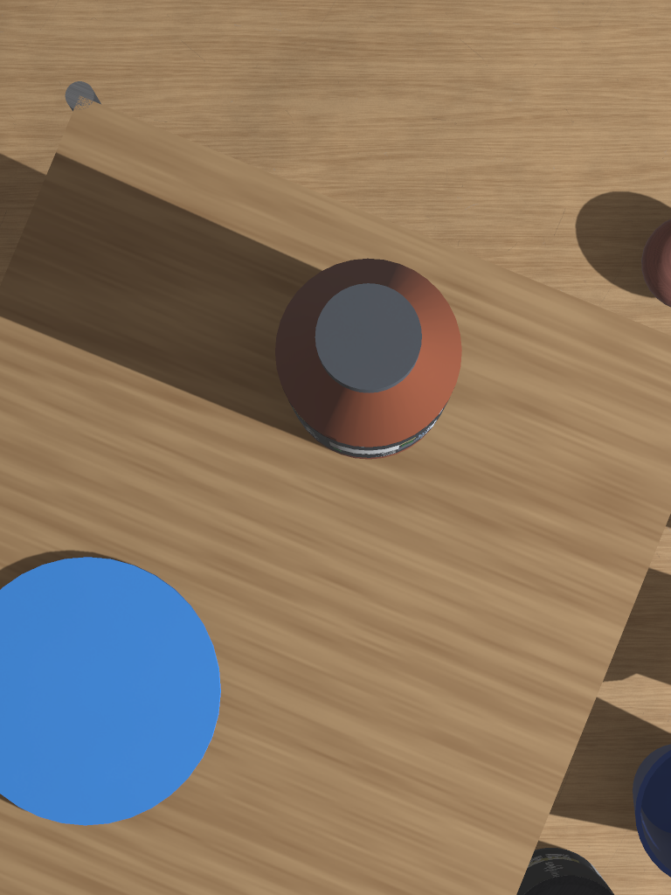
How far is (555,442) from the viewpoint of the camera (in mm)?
790

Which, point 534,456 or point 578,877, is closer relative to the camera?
point 534,456

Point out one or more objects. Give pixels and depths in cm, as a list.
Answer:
- coaster (100,690): 78.4 cm

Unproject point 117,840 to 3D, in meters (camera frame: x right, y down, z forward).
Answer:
(-0.076, 0.136, 0.786)

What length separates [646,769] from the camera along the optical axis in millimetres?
1238

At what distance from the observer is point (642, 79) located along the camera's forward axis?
1.341 m

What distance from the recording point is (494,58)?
4.406 ft

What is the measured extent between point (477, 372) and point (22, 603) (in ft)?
0.583

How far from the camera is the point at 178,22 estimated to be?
1.347 m

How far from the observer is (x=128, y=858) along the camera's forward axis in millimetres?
785

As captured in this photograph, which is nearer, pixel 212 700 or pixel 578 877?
pixel 212 700

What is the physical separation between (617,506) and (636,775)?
0.546m

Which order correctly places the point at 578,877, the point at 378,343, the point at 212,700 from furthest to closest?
the point at 578,877
the point at 212,700
the point at 378,343

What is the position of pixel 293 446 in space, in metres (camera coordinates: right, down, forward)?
(-0.015, 0.000, 0.791)

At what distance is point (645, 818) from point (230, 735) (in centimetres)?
56.7

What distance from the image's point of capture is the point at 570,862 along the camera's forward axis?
125.9 cm

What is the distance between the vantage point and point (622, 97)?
4.399 feet

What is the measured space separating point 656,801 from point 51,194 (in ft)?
2.180
